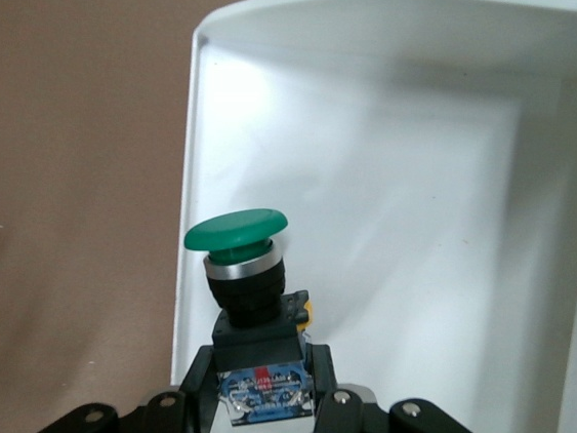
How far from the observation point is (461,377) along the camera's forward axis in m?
0.234

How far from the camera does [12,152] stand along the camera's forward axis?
26.3 cm

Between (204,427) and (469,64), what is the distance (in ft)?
0.681

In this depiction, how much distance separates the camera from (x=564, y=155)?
209 millimetres

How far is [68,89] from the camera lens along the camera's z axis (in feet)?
0.856

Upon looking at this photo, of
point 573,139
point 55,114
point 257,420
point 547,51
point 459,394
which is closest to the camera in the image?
point 257,420

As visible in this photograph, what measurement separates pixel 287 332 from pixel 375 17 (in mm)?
131

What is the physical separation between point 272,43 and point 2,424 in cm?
31.9

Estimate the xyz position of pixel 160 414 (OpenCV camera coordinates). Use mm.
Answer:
(-36, 55, 110)

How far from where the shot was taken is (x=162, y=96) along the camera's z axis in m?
0.264

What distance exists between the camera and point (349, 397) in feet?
0.378

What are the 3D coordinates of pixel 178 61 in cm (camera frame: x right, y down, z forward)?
(-7.2, -10.2, 26.2)

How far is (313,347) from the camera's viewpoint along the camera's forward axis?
0.506 ft

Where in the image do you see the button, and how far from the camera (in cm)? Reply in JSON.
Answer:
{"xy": [236, 232], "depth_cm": 14.3}

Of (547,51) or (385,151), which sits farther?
(385,151)

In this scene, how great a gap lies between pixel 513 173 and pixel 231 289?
0.169m

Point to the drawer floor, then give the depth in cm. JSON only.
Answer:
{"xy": [422, 149], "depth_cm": 22.3}

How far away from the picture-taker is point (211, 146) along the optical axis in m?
0.227
